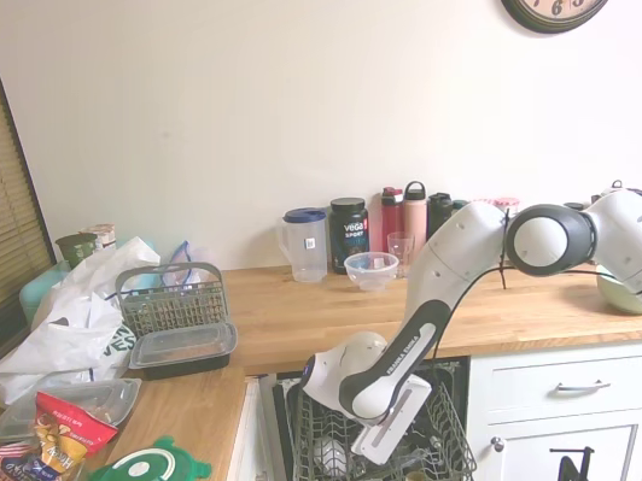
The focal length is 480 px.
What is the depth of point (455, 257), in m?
0.747
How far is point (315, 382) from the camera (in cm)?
90.1
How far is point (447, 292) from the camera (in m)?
0.769
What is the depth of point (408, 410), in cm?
98.9
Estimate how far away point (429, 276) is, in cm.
77.2
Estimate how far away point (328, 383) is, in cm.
90.3
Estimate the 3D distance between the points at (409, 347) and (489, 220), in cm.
23.6
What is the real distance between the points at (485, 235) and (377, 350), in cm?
29.1
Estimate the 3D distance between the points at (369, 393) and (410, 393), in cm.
21.1
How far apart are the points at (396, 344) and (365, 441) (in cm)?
29.7
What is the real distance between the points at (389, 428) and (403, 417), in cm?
3.7
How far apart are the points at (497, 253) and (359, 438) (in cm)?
48.1
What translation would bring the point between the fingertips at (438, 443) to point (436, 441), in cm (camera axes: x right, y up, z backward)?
-0.8, 0.8, 1.5
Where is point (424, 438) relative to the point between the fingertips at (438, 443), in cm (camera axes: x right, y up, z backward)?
-3.6, 1.9, 2.5
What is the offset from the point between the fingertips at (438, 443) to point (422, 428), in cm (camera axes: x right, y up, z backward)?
-3.9, 4.1, 3.0
